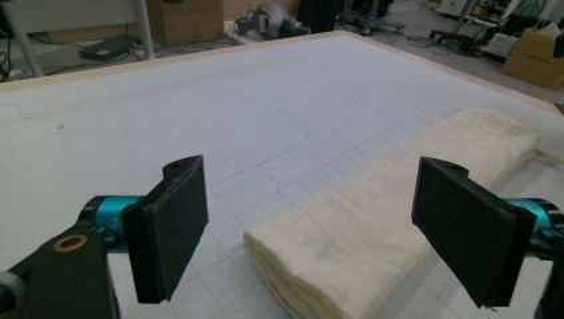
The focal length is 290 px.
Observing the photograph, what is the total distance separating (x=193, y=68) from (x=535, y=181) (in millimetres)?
391

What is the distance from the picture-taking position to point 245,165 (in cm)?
23.6

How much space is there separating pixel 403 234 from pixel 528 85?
3.117m

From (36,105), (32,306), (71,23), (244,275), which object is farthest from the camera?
(71,23)

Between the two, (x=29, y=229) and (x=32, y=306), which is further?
(x=29, y=229)

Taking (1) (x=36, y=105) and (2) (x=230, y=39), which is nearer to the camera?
(1) (x=36, y=105)

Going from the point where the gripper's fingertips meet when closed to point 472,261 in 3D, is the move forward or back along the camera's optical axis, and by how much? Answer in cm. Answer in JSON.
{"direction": "back", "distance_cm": 4.3}

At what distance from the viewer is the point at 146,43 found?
68.59 inches

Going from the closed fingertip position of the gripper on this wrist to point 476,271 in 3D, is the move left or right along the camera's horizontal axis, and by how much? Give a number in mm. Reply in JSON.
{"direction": "right", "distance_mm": 36}

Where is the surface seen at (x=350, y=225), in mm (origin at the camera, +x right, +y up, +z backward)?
(41, -40, -171)

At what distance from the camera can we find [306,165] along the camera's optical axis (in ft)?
0.801

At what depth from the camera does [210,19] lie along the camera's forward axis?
7.505 ft

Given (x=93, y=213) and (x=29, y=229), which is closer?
(x=93, y=213)

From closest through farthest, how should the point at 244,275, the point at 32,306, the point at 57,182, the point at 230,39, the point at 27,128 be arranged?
1. the point at 32,306
2. the point at 244,275
3. the point at 57,182
4. the point at 27,128
5. the point at 230,39

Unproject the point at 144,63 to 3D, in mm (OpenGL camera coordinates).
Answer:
(-189, 132, -396)

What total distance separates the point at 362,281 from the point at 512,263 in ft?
0.286

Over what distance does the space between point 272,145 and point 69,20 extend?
1753 millimetres

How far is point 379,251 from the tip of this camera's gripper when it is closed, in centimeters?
7.5

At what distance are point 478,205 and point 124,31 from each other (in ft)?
8.261

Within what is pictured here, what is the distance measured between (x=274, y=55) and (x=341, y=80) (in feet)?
0.385

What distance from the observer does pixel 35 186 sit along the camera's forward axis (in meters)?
0.194

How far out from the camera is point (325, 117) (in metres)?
0.312

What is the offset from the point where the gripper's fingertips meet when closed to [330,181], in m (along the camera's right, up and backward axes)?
(0.029, -0.012, -0.119)

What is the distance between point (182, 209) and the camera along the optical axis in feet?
0.257

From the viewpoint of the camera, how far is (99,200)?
7.8cm

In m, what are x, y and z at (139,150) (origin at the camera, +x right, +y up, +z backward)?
(-0.117, 0.006, -0.236)

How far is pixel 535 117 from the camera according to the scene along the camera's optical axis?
37.1cm
